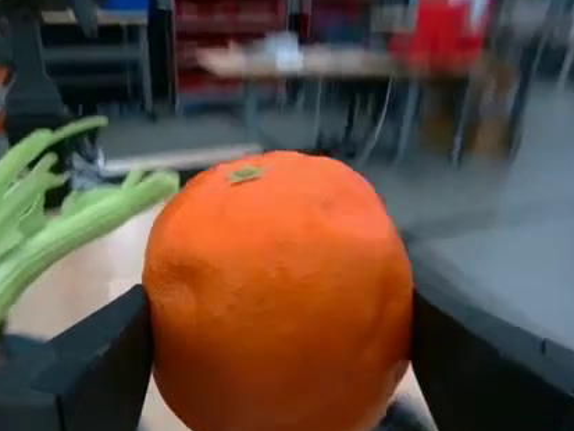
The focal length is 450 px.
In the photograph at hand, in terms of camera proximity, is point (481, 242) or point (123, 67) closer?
point (481, 242)

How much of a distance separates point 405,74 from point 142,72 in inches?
79.14

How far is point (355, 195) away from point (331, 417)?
0.045 metres

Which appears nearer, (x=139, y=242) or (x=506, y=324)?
(x=506, y=324)

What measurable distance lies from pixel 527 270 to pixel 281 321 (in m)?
2.212

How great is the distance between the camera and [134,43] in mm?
3437

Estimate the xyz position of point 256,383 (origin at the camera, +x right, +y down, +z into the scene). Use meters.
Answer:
(-0.006, 0.031, 0.083)

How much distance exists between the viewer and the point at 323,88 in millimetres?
3292

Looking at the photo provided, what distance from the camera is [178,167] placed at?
2.346 ft

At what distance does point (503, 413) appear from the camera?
73 millimetres

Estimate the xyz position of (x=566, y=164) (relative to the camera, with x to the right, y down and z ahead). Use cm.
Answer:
(187.2, -34.1, 327.8)

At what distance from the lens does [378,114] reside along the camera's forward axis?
3.386 m

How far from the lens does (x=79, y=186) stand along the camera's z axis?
0.625 meters

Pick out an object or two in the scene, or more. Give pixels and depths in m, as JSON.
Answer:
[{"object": "orange", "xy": [281, 298], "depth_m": 0.082}]

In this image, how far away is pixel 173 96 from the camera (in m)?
3.762

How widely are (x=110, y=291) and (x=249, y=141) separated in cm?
257.7

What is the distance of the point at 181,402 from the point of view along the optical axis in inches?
3.56

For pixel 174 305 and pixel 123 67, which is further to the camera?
pixel 123 67
